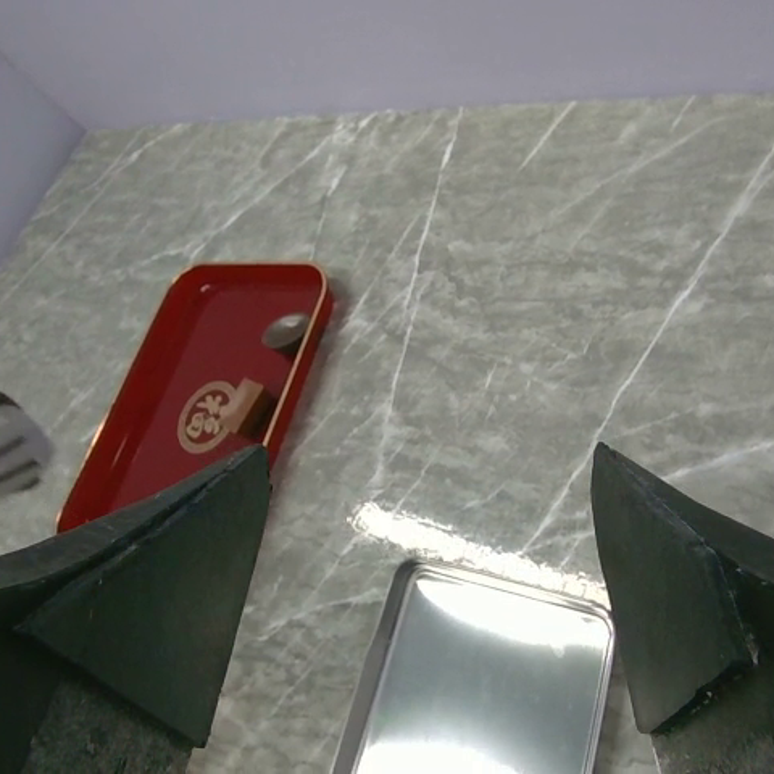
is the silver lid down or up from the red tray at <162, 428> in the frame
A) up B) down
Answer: B) down
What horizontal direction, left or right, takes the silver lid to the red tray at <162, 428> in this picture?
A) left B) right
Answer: A) left
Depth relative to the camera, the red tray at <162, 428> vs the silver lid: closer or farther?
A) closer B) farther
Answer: B) farther
